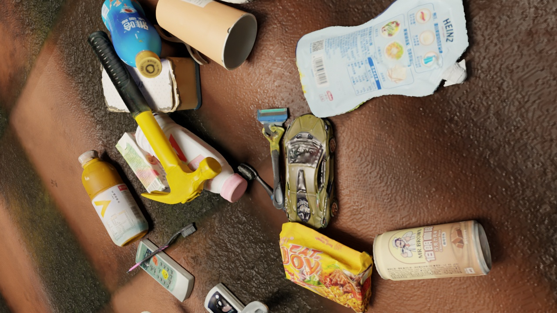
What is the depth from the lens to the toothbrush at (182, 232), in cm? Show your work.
Edges: (127, 271), (196, 228)
Real size across the view ≈ 14.8 cm
Size in pixels = sqrt((196 - 127)^2 + (271 - 228)^2) = 81 px
Focal length ≈ 400 px
Depth = focal length * real size / size in pixels = 400 * 14.8 / 81 = 73.1 cm
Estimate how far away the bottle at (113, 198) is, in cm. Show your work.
Edges: (84, 152), (134, 240)
Real size across the view ≈ 19.1 cm
Size in pixels = sqrt((134 - 84)^2 + (240 - 152)^2) = 101 px
Depth = focal length * real size / size in pixels = 400 * 19.1 / 101 = 75.6 cm
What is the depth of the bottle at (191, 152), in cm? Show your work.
Edges: (139, 125), (241, 196)
Real size across the view ≈ 19.3 cm
Size in pixels = sqrt((241 - 139)^2 + (196 - 125)^2) = 124 px
Depth = focal length * real size / size in pixels = 400 * 19.3 / 124 = 62.3 cm
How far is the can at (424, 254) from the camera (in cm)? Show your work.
Edges: (373, 257), (489, 246)
Real size across the view ≈ 13.3 cm
Size in pixels = sqrt((489 - 373)^2 + (257 - 246)^2) = 117 px
Depth = focal length * real size / size in pixels = 400 * 13.3 / 117 = 45.5 cm
